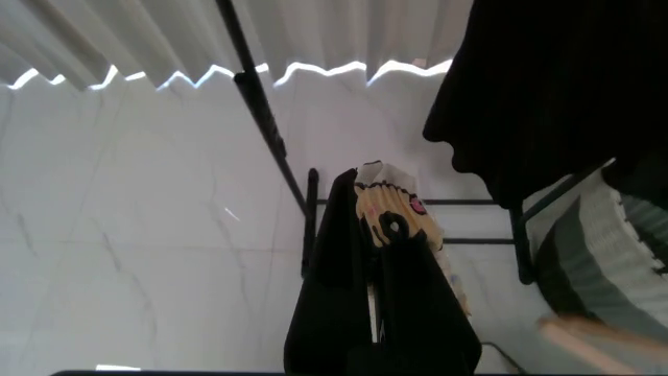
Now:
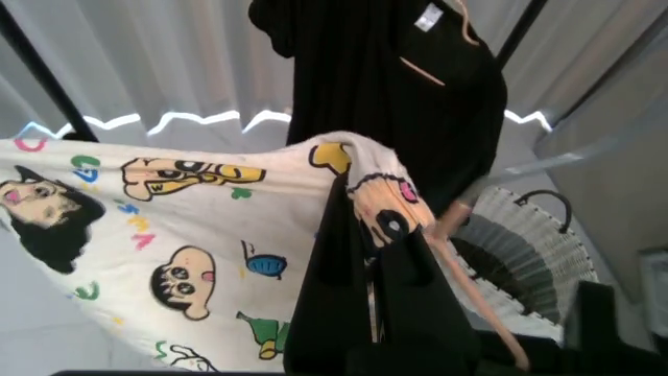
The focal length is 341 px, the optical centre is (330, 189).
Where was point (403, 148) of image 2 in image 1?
[619, 106]
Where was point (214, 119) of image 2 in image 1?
[338, 71]
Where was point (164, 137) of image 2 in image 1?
[289, 88]
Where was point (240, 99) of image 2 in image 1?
[369, 50]
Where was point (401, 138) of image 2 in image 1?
[620, 93]
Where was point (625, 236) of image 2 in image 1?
out of view
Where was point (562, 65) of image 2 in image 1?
out of view
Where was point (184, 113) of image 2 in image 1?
[308, 64]
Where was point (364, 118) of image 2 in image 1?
[567, 67]
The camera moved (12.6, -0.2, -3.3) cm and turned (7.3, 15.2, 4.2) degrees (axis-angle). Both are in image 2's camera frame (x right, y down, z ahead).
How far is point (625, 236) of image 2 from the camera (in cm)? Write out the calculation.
In image 1: out of view, so can't triangulate
Estimated depth ≈ 130.9 cm
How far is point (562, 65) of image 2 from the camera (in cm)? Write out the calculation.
In image 1: out of view, so can't triangulate
Estimated depth ≈ 150.4 cm
